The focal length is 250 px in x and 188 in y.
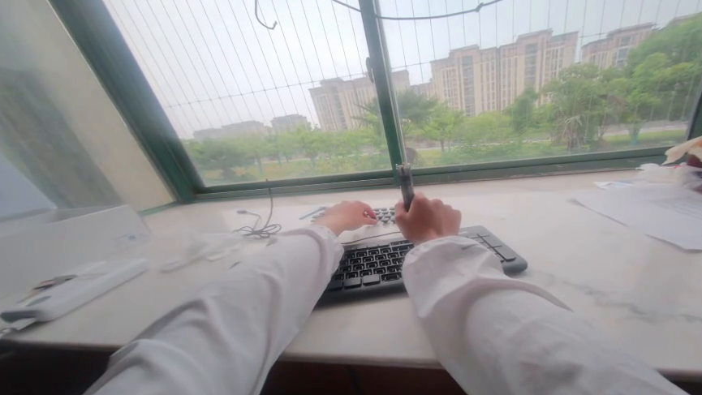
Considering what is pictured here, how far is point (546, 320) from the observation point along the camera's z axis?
0.493 feet

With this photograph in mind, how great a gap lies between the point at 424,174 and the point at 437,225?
24.34 inches

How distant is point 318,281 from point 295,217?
0.467m

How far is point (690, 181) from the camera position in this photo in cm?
39.8

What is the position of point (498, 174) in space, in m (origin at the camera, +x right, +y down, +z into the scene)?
(0.504, -0.103, 0.784)

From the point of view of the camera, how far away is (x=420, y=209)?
341mm

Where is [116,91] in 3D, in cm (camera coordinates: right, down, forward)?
(-79.4, -48.1, 108.4)

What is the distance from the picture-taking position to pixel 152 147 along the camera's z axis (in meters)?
1.165

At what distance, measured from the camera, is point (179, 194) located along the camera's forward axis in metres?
1.267

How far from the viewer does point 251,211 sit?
3.012ft

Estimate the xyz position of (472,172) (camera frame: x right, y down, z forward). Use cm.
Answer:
(42.7, -11.6, 82.4)

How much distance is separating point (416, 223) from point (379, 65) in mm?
686

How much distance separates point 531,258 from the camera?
29.6cm

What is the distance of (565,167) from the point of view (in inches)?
26.79

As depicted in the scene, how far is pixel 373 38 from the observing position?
73.3 centimetres
